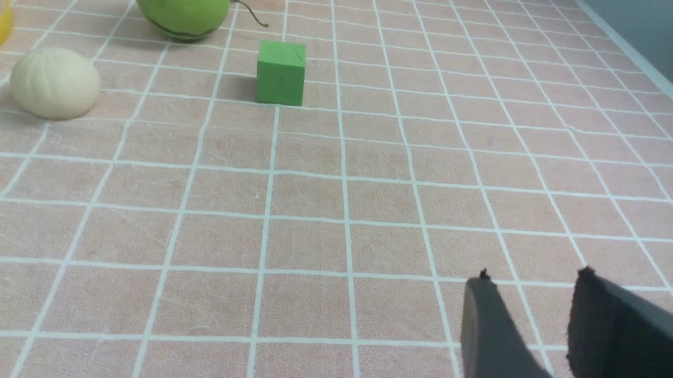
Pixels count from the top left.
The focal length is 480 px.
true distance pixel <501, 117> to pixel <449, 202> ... 12.3 cm
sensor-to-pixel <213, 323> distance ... 23.6 cm
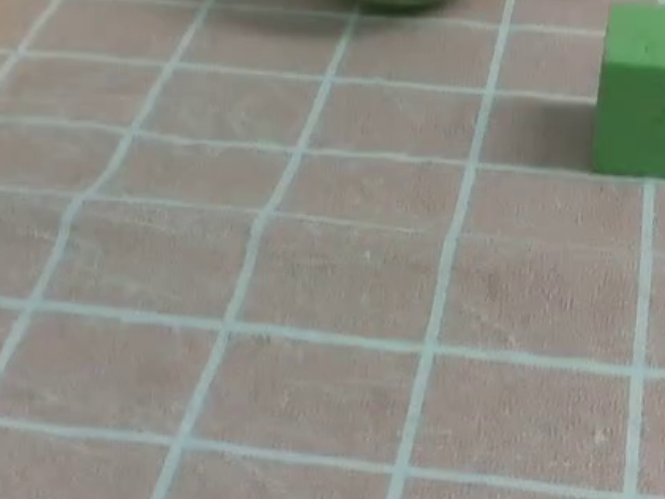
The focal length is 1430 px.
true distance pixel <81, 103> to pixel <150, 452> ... 14.8 cm
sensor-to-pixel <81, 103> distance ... 42.6 cm
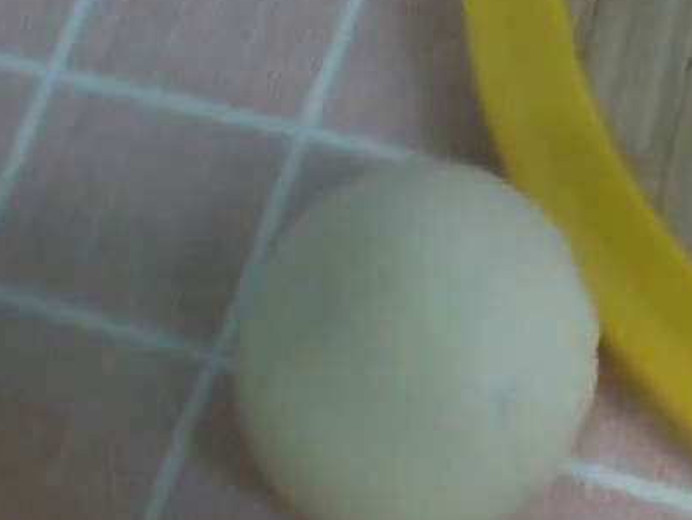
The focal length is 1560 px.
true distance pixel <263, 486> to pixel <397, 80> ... 7.1 cm
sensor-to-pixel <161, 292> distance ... 25.5 cm
